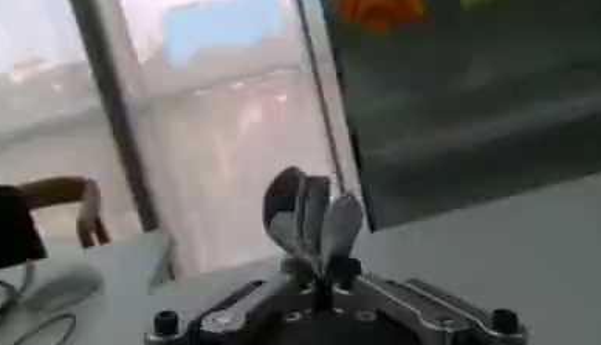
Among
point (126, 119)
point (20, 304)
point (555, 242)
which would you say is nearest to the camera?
point (555, 242)

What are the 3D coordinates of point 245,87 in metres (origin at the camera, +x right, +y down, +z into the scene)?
(-0.190, -0.293, 1.737)

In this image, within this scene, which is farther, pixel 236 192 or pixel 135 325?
pixel 236 192

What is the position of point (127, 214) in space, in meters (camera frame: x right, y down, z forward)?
(-0.636, 0.152, 1.875)

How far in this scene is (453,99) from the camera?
4.865ft

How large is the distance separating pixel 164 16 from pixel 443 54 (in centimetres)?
91.4

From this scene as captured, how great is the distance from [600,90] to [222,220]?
1.254 m

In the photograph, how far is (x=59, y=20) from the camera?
1678 millimetres

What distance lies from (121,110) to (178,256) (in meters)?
0.574

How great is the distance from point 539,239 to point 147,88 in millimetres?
1461

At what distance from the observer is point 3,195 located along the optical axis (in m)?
1.598

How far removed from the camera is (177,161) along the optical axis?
1.814 m

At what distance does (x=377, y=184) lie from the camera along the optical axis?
5.265ft

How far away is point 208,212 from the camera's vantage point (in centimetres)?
186.8

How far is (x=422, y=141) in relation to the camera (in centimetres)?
120.2

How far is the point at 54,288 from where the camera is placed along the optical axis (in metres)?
0.694

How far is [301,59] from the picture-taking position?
5.593ft

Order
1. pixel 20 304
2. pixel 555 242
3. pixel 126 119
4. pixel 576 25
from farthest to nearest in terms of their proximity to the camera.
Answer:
pixel 126 119
pixel 576 25
pixel 20 304
pixel 555 242

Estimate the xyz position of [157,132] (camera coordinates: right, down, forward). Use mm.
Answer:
(-506, -143, 1784)

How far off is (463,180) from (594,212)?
1035 millimetres

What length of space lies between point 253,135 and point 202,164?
0.703 feet

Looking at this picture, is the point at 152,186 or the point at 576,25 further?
the point at 152,186

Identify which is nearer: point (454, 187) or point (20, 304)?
point (20, 304)
